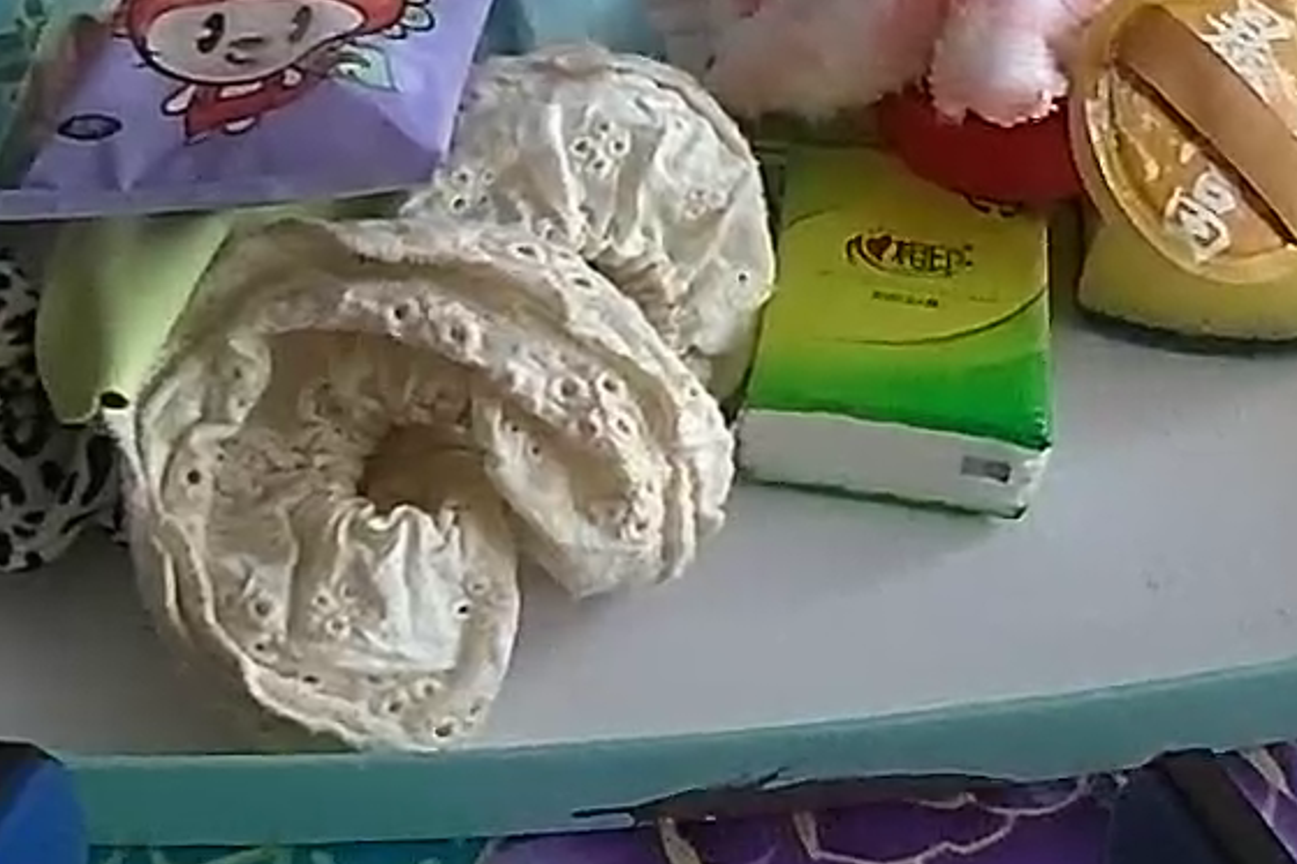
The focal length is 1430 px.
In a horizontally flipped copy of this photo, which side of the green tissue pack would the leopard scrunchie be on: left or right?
Right.

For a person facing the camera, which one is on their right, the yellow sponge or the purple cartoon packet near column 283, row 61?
The purple cartoon packet.

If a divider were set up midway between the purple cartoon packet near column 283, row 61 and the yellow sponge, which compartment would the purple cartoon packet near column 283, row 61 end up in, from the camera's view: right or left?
Left.

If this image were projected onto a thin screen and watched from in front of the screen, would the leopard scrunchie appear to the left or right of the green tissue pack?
Left.

